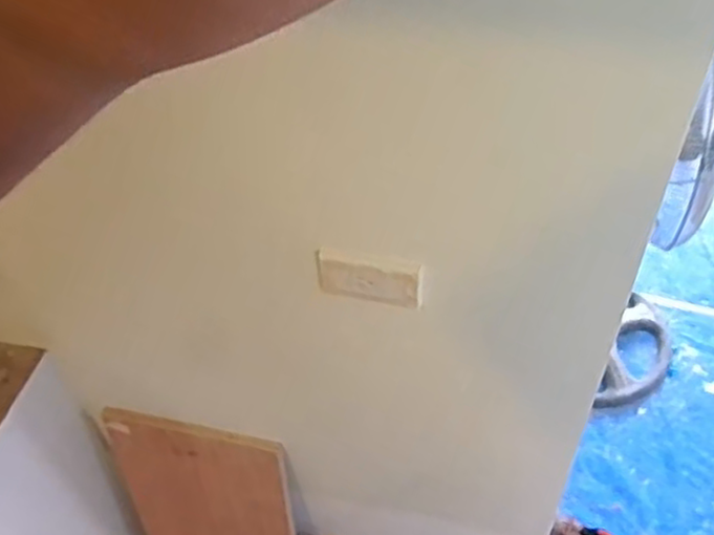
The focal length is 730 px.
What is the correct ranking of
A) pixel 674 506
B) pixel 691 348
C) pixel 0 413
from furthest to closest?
pixel 691 348
pixel 674 506
pixel 0 413

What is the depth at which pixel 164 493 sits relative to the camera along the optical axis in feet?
4.655

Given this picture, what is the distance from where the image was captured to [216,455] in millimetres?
1300

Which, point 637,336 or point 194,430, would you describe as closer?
point 194,430

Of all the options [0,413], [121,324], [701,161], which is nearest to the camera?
[0,413]

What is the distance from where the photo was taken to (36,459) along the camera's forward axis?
124.4 cm

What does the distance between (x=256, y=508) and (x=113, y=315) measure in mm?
455

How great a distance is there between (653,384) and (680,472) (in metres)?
0.274

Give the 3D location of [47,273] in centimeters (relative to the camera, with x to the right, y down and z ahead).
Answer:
(-56.2, 1.2, 134.0)

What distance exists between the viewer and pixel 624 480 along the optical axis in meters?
1.858

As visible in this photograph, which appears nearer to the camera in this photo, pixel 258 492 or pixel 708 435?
pixel 258 492

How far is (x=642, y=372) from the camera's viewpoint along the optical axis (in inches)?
80.61

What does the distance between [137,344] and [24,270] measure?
0.792 ft

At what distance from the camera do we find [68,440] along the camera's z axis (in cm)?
129.9

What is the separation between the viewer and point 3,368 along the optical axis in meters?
1.201

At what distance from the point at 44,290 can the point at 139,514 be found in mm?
498

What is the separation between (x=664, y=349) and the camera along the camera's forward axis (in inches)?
83.32

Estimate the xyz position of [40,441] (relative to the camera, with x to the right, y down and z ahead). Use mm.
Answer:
(-545, 299, 1248)

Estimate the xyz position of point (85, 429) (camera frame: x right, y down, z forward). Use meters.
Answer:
(-0.499, 0.299, 1.334)

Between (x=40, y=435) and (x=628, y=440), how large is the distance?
1.459m

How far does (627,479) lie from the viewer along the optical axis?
185.9 centimetres

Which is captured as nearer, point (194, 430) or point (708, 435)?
point (194, 430)

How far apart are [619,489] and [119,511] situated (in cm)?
122.3
